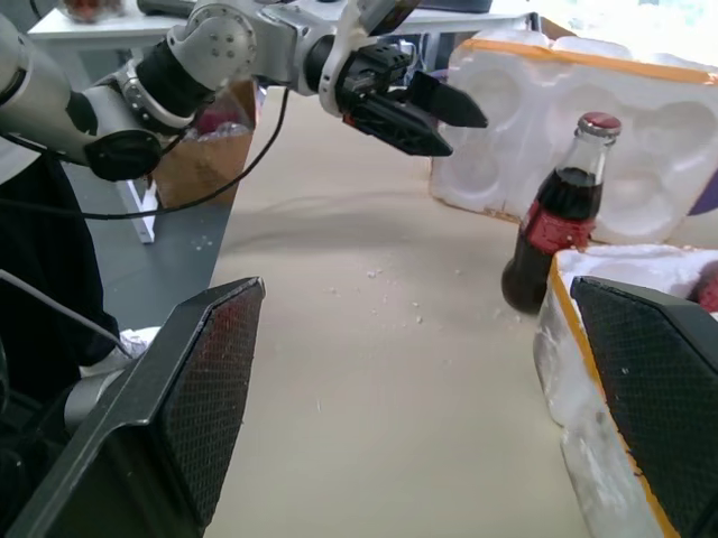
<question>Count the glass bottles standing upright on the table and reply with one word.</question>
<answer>One</answer>
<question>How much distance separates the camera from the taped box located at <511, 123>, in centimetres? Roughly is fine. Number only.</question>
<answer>43</answer>
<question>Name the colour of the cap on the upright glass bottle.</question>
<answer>The bottle's cap is red.</answer>
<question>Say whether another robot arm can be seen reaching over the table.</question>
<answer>Yes, another robot arm reaches over the table from the upper left.</answer>
